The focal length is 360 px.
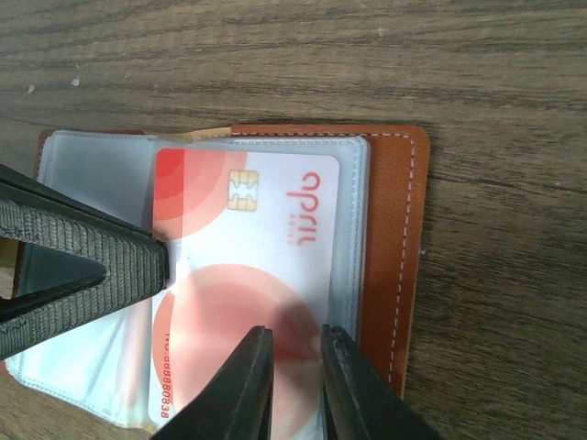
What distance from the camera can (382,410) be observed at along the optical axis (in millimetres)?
56

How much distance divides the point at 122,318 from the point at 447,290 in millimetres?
100

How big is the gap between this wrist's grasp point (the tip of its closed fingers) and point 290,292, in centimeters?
1.5

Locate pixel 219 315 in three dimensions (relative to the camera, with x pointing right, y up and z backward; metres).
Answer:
(-0.021, -0.027, -0.102)

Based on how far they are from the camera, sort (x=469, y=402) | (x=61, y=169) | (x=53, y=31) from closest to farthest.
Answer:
(x=469, y=402) < (x=61, y=169) < (x=53, y=31)

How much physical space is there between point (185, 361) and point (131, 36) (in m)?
0.131

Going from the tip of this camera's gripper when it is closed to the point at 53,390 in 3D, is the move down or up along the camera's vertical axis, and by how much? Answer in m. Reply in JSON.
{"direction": "down", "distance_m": 0.027}

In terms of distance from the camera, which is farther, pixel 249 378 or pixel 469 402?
pixel 469 402

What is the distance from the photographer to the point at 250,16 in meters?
0.125

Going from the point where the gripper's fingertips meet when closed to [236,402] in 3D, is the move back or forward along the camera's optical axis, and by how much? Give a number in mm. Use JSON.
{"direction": "back", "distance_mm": 37}

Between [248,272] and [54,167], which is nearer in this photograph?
[248,272]

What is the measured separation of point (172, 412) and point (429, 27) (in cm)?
13.5

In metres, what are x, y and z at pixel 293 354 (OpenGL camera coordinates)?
(0.001, -0.036, -0.096)

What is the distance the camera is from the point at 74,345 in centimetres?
12.4

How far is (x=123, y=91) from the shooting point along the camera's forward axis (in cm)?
14.7

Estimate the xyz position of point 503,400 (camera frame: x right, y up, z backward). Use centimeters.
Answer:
(5.0, -4.3, -8.4)

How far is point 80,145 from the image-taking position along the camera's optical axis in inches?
5.33

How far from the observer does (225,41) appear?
0.128 m

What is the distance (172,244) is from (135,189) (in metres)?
0.029

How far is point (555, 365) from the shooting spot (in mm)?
81

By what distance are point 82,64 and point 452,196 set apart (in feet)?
0.541

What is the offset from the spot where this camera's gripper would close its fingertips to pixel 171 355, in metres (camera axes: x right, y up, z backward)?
(-0.038, -0.007, -0.013)

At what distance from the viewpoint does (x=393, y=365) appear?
91mm

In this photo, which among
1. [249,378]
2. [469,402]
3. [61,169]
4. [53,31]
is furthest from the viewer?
[53,31]

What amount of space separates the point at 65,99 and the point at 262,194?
0.124 meters

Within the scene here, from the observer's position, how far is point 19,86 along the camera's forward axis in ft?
0.583

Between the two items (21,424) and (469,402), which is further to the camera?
(21,424)
